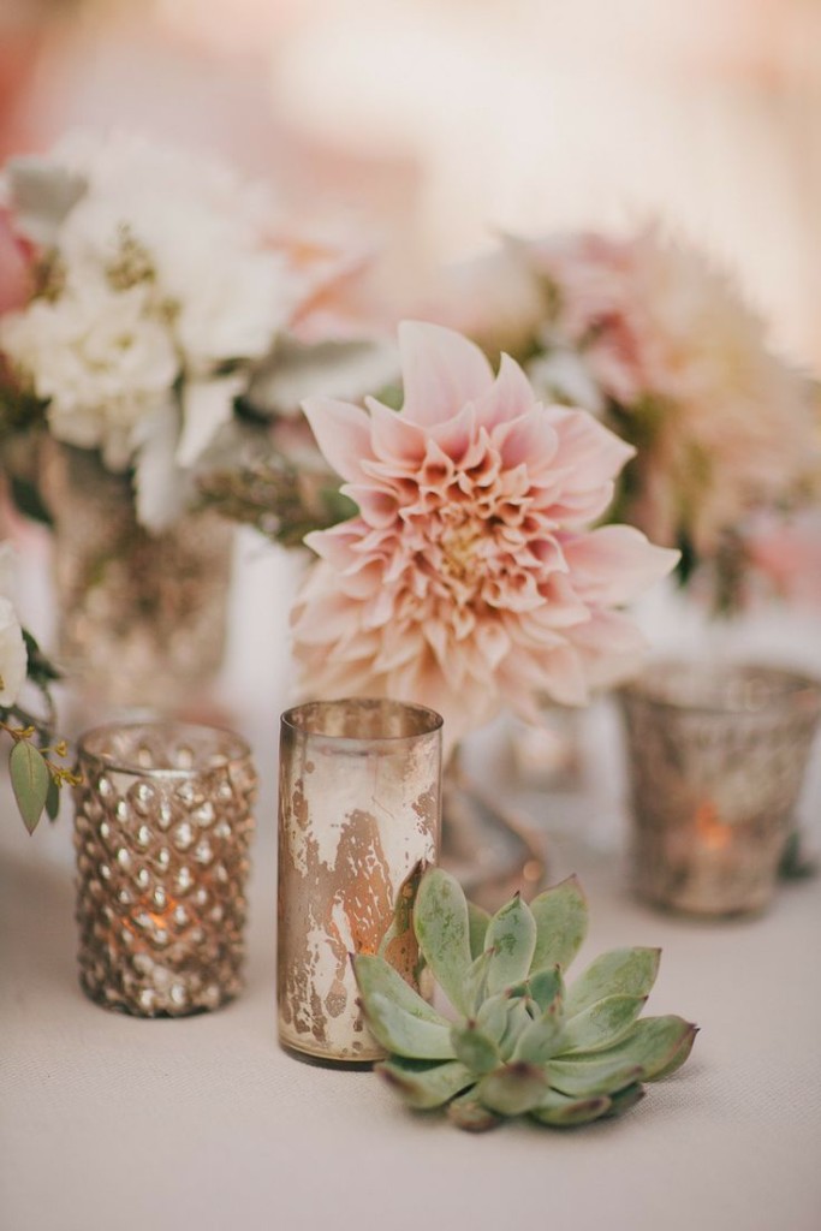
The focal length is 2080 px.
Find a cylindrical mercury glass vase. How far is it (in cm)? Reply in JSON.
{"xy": [346, 857], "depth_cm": 60.0}
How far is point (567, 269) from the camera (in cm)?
78.5
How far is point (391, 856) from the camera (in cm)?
60.2
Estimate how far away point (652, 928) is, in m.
0.74
